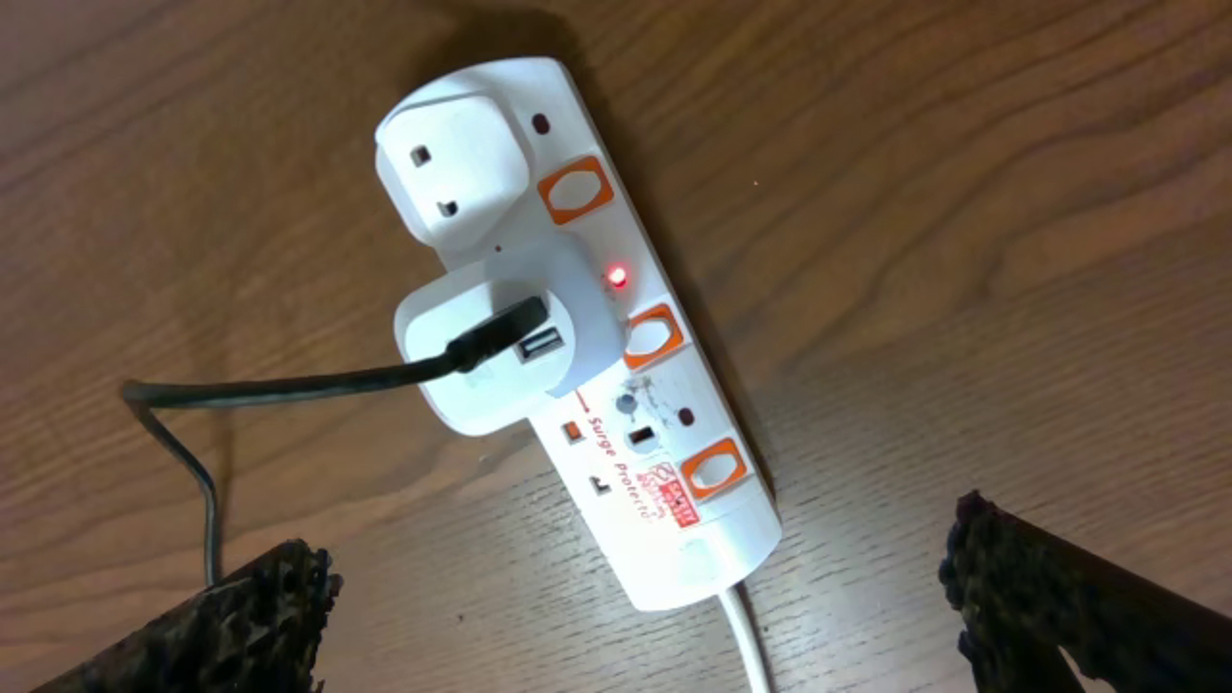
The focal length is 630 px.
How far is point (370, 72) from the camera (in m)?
0.225
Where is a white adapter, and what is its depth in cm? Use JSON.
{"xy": [493, 164], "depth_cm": 19.7}
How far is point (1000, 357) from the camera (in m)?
0.224
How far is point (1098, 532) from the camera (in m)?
0.236
